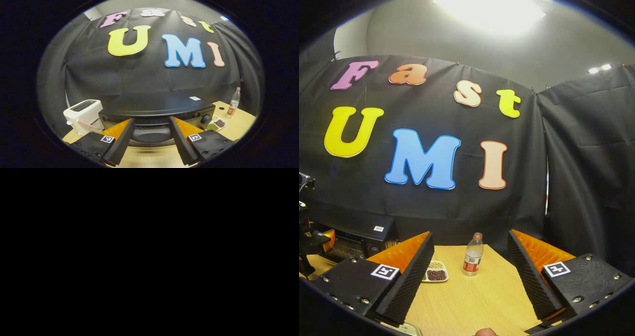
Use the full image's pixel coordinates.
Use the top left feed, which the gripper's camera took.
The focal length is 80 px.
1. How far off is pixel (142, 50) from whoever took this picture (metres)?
0.506 m.
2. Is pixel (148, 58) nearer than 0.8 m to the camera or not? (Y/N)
Y.
